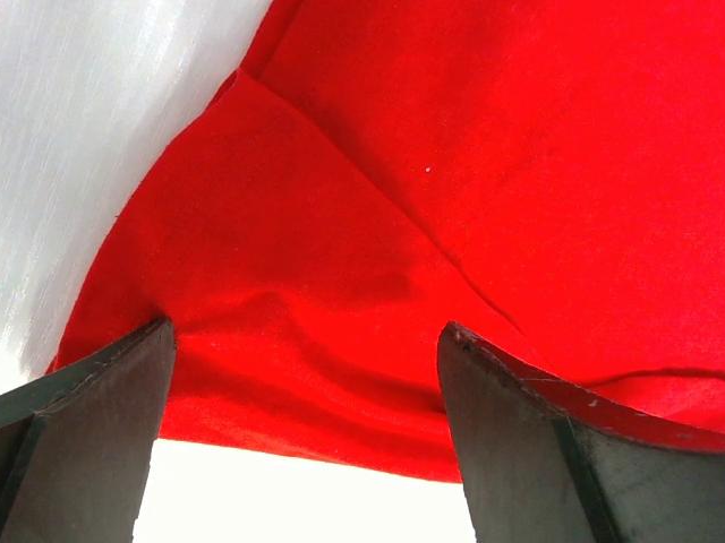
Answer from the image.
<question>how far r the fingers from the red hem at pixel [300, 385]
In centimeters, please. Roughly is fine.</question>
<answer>3 cm</answer>
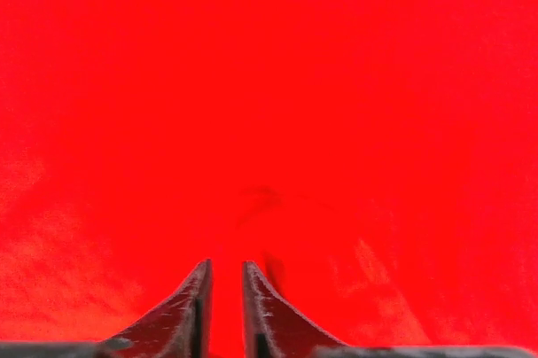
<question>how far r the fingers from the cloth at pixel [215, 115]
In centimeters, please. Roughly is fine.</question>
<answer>7 cm</answer>
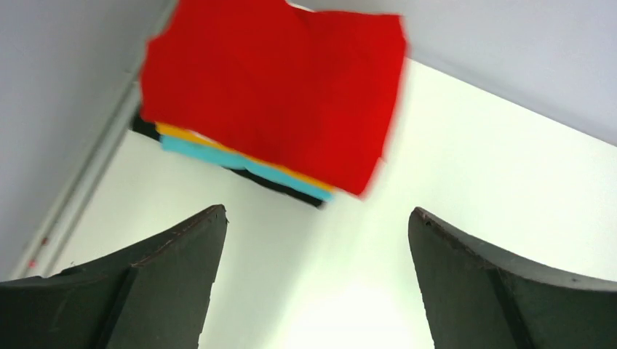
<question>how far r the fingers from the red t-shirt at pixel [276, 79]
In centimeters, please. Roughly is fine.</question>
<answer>23 cm</answer>
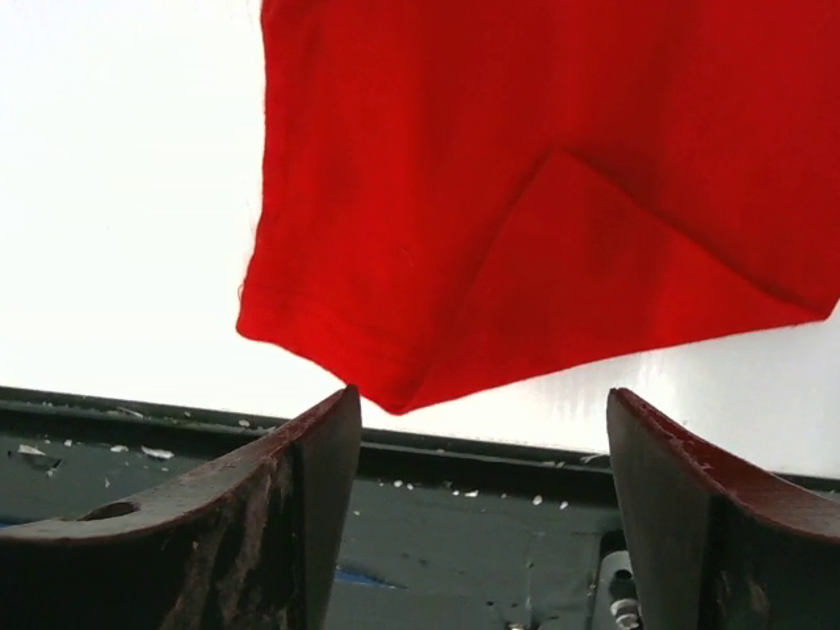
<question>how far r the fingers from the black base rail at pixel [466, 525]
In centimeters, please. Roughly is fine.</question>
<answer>10 cm</answer>
